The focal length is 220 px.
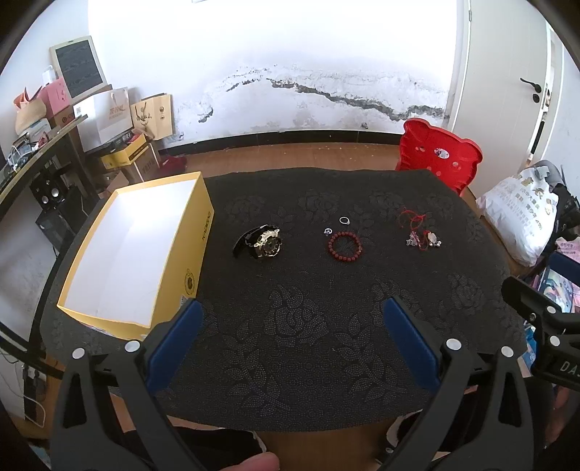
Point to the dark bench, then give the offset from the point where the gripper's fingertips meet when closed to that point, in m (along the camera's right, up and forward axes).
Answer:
(308, 325), offset (0.026, -0.100, 0.180)

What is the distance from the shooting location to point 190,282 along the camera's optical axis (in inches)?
12.87

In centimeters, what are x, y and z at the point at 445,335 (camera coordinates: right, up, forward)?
(25.4, -16.4, 27.2)

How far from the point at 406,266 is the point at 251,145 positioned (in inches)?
62.88

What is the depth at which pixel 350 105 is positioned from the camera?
1.436m

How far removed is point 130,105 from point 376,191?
177.0cm

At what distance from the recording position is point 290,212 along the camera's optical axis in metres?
0.473

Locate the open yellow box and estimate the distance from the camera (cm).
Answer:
(119, 254), 40.3 cm

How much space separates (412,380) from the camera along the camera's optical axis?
0.772 ft

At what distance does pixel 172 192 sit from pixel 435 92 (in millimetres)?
1991

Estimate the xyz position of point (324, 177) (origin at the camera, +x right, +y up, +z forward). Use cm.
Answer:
(8.7, 14.9, 55.7)

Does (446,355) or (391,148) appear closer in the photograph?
(446,355)

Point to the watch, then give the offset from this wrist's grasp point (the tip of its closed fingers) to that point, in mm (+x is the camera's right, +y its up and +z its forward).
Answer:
[264,243], offset (-44, 21, 236)

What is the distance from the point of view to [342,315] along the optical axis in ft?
1.045

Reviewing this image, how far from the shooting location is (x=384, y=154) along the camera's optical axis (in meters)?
1.560

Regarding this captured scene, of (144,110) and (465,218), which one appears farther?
(144,110)

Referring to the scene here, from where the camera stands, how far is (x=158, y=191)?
419mm

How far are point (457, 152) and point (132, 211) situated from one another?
1019 mm

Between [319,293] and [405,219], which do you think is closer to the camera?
[319,293]

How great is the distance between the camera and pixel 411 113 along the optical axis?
1.440 metres
